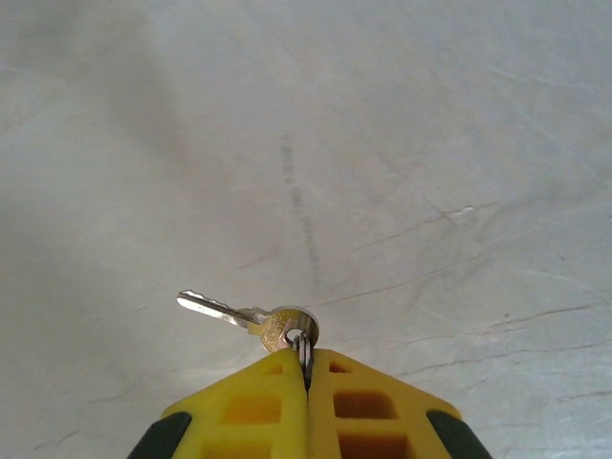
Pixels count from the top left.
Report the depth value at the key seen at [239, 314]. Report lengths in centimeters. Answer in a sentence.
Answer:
The distance from the camera to the key seen at [239, 314] is 11.3 cm.
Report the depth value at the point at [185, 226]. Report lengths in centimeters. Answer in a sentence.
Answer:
The distance from the camera to the point at [185, 226] is 11.2 cm.
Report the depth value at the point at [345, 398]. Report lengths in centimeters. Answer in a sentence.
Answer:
The distance from the camera to the point at [345, 398] is 7.1 cm.
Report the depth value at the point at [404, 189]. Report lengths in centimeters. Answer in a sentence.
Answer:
The distance from the camera to the point at [404, 189] is 9.7 cm.
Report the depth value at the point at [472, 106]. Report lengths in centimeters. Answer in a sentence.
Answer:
The distance from the camera to the point at [472, 106] is 8.9 cm.
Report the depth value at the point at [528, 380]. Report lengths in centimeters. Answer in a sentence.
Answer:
The distance from the camera to the point at [528, 380] is 10.4 cm.
